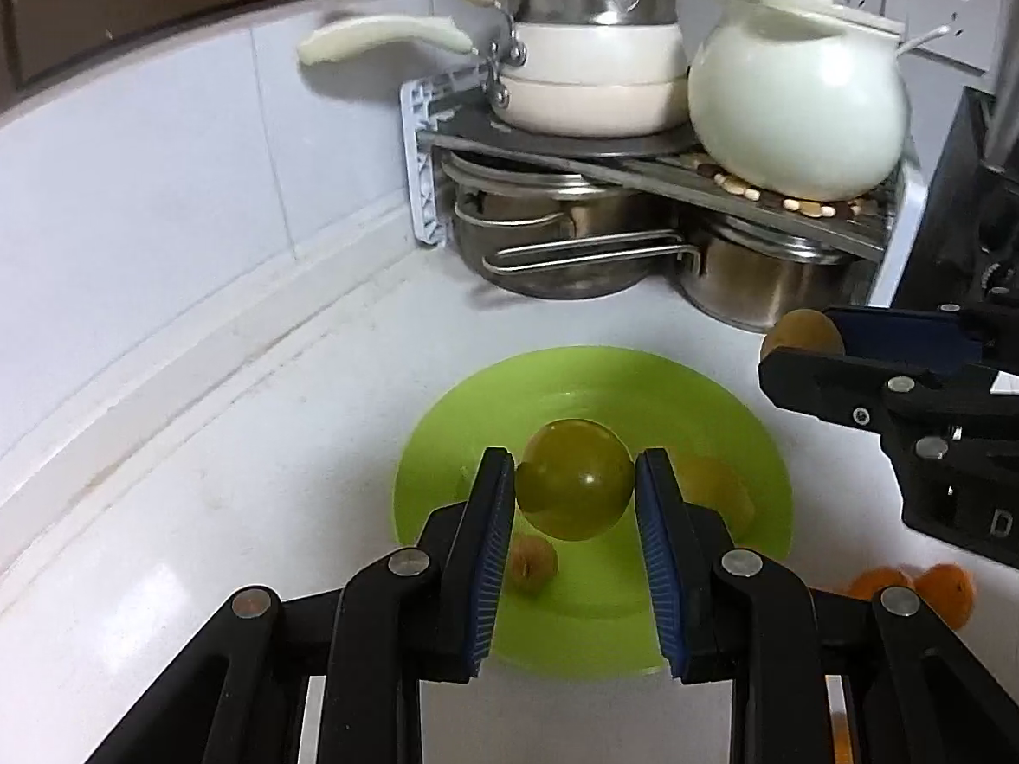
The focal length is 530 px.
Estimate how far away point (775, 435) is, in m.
0.332
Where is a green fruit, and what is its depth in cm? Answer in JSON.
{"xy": [572, 484], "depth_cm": 11.6}
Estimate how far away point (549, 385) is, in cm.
34.8
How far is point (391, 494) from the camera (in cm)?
28.8
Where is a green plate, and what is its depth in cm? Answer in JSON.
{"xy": [591, 620], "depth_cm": 22.4}
